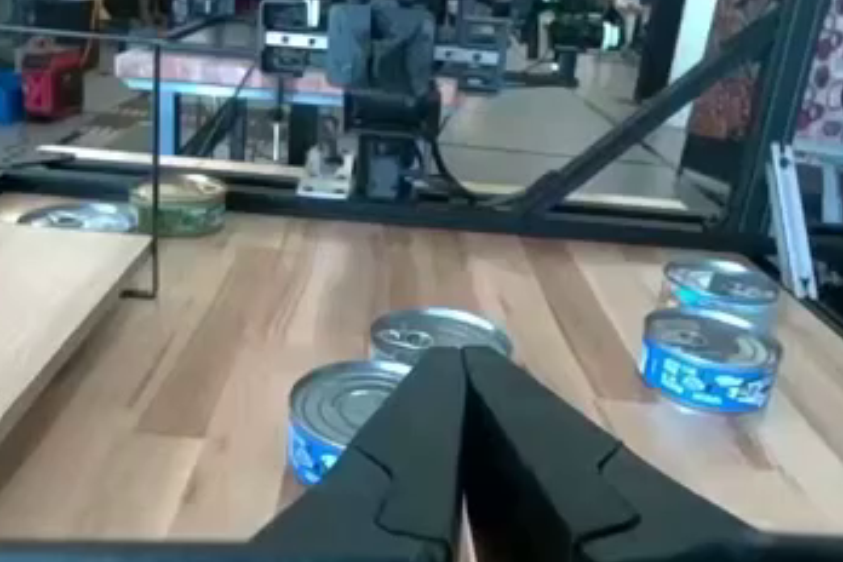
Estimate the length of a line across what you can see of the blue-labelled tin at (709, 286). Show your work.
True size ≈ 8.2 cm
Edge pixels: (665, 277), (777, 300)
Size in the image = √((777 - 665)² + (300 - 277)²) = 114 px
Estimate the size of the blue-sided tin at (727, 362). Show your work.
True size ≈ 7.8 cm
Edge pixels: (644, 352), (776, 369)
Size in the image = √((776 - 644)² + (369 - 352)²) = 133 px
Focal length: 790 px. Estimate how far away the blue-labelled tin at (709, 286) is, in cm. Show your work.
Depth = focal length × true size / size in the image = 790 × 8.2 / 114 = 56.8 cm
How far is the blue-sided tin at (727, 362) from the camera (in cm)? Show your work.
Depth = focal length × true size / size in the image = 790 × 7.8 / 133 = 46.3 cm
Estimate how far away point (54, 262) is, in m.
0.495
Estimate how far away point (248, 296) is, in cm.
58.2
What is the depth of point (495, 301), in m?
0.612
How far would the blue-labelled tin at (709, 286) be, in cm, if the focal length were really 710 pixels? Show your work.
Depth = focal length × true size / size in the image = 710 × 8.2 / 114 = 51.1 cm
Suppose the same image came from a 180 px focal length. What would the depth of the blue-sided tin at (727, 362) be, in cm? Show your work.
Depth = focal length × true size / size in the image = 180 × 7.8 / 133 = 10.6 cm
